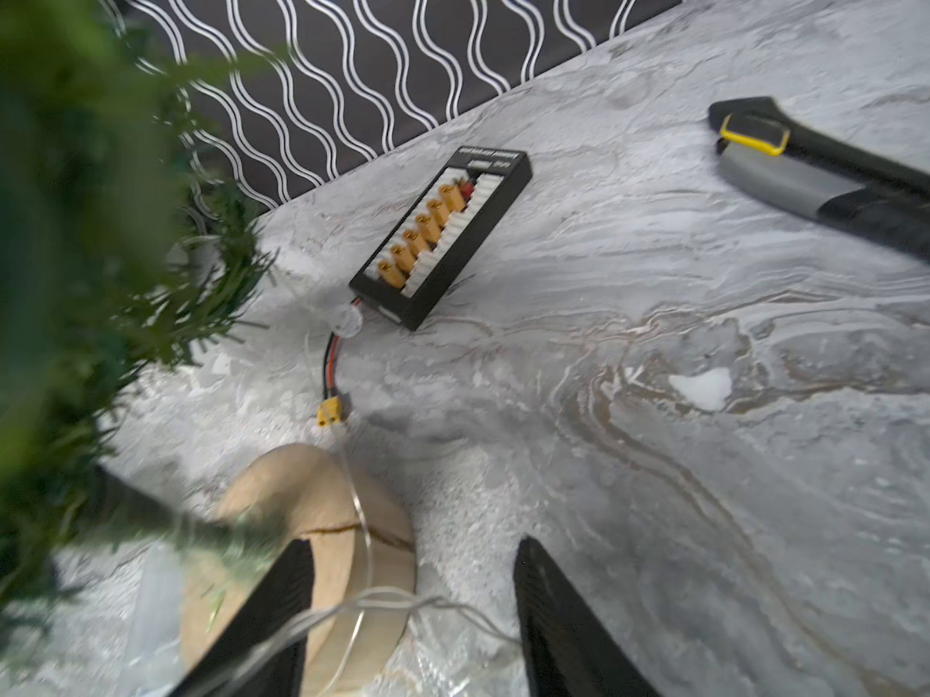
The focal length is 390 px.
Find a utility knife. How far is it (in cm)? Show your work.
Position in the image: (846, 181)
Endpoints: (839, 230), (872, 152)
Size in the image = sqrt((872 - 839)**2 + (230 - 152)**2) = 85 px
Real size ~ 3.4 cm
Depth = focal length * real size / size in the image = 390 * 3.4 / 85 = 15.6 cm
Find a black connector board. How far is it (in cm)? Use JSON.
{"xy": [440, 238], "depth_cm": 27.6}
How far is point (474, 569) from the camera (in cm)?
16.9
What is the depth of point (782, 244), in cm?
17.8
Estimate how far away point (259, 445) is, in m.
0.277
